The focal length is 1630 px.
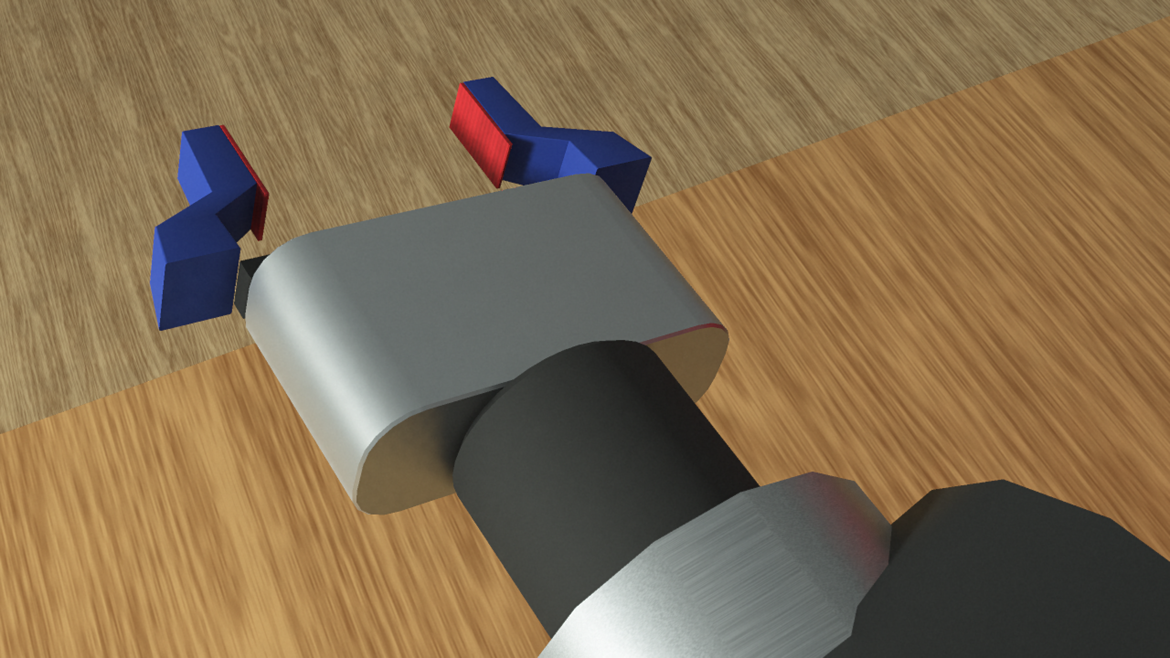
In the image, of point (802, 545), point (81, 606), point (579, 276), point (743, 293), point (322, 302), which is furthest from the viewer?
point (743, 293)

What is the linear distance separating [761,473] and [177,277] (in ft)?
1.545

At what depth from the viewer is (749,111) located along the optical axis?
84.88 inches

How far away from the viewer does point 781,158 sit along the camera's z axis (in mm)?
925

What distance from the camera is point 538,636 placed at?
0.734m

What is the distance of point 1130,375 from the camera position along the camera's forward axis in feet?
2.637

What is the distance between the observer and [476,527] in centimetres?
77.6

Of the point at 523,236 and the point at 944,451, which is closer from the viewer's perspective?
the point at 523,236

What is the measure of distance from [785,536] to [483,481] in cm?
7.0

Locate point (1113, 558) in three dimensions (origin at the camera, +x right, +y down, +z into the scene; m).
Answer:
(0.090, 0.039, 0.278)

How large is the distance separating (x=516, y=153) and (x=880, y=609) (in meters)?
0.176

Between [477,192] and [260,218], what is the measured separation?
1.725 metres

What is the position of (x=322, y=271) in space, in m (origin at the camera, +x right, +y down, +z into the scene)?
(-0.056, -0.012, 0.348)

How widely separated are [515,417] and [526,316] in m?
0.030

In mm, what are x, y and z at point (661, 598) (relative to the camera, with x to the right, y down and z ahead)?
(14, 48, 289)

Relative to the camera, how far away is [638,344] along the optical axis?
34.7 cm

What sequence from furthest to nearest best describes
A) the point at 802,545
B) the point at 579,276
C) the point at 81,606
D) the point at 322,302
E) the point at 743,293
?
the point at 743,293, the point at 81,606, the point at 579,276, the point at 322,302, the point at 802,545

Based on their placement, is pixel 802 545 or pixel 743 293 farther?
pixel 743 293

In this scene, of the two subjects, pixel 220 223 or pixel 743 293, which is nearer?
pixel 220 223

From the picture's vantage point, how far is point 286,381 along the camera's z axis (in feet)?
1.153

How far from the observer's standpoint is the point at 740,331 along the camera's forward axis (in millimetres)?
843

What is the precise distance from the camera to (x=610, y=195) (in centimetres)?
39.2

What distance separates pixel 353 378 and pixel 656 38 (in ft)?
6.519
